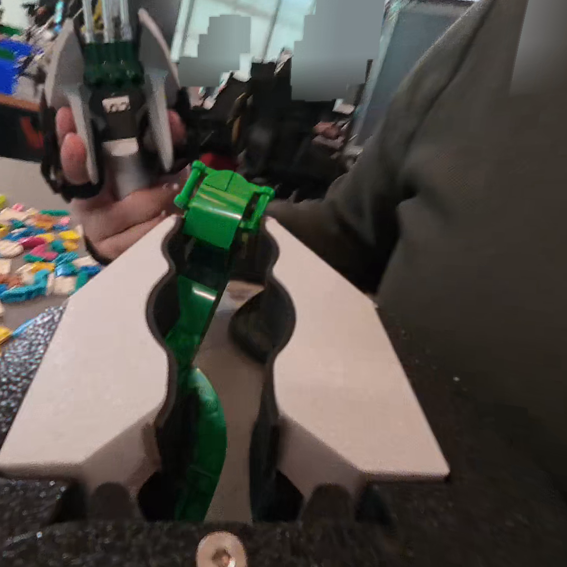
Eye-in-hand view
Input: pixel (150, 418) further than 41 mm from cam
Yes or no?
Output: Yes.
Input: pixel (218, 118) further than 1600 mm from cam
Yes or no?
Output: Yes.
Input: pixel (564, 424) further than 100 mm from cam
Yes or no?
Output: Yes.
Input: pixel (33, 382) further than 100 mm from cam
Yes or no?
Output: No.
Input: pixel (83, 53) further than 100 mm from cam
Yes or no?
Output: Yes.
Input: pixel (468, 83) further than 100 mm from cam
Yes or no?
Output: Yes.
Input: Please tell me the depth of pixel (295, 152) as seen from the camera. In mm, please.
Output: 2588 mm.
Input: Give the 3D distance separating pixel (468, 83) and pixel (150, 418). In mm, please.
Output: 312 mm.
